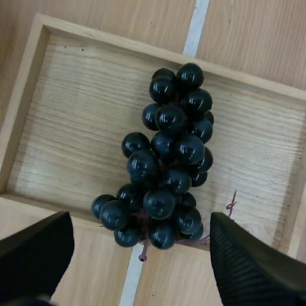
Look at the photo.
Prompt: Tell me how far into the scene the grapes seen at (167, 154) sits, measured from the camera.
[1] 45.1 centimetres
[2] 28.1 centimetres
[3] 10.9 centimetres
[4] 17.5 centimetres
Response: [4]

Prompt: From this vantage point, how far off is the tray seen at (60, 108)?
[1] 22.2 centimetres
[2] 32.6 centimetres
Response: [1]

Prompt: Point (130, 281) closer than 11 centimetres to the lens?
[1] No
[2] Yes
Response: [1]

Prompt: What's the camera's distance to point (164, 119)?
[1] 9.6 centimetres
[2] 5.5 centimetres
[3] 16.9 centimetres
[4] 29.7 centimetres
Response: [3]

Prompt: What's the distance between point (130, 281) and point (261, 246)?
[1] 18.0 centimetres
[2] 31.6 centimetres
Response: [1]

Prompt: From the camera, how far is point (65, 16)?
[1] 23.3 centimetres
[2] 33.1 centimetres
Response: [1]

